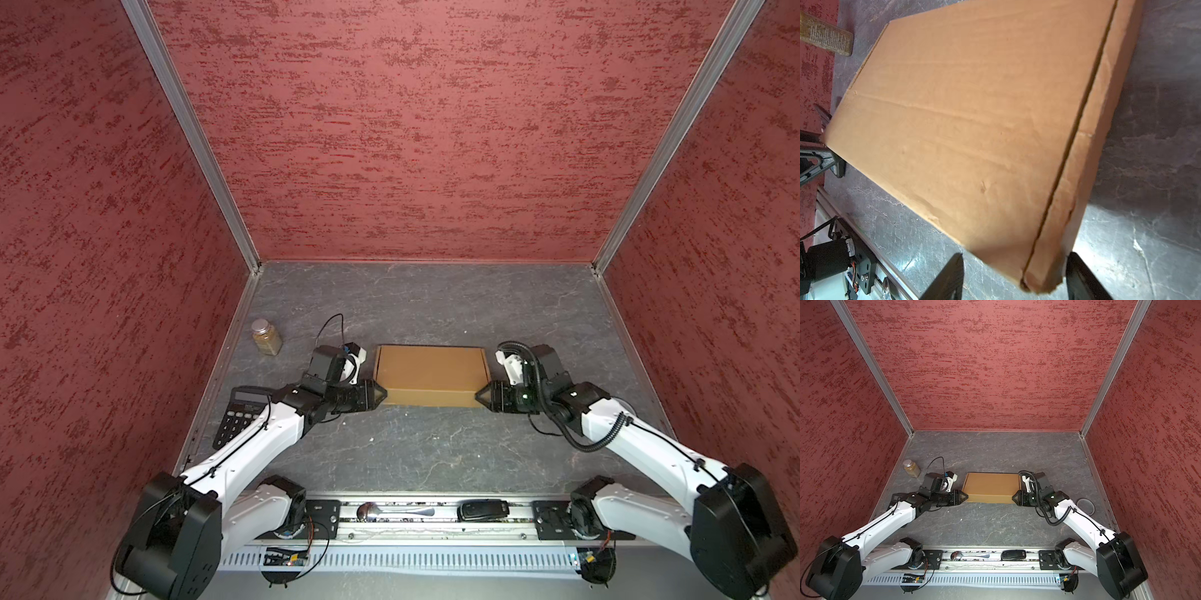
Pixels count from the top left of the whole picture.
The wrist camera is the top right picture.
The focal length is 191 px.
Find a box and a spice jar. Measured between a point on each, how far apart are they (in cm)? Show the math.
Box: pixel (979, 109), depth ≈ 11.0 cm
Spice jar: pixel (811, 30), depth ≈ 38.0 cm
Gap across the image ≈ 43.6 cm
Depth gap = 38.0 − 11.0 = 27.0 cm
Total distance = √(gap across the image² + depth gap²) = √(43.6² + 27.0²) = 51.3 cm
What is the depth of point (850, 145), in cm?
18.4
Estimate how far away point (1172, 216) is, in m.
0.127
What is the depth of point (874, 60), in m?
0.215
